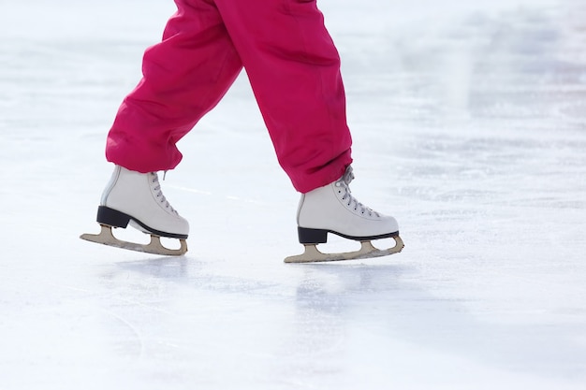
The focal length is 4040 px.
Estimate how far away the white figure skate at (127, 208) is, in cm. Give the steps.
Opposite edges: (80, 236), (184, 254)
True size ≈ 26.3 cm
Apparent size = √((184 − 80)² + (254 − 236)²) = 106 px
Depth = focal length × true size / apparent size = 4040 × 26.3 / 106 = 1002.4 cm
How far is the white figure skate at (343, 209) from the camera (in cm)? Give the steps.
Opposite edges: (284, 261), (403, 244)
True size ≈ 30.0 cm
Apparent size = √((403 − 284)² + (261 − 244)²) = 120 px
Depth = focal length × true size / apparent size = 4040 × 30.0 / 120 = 1010.0 cm
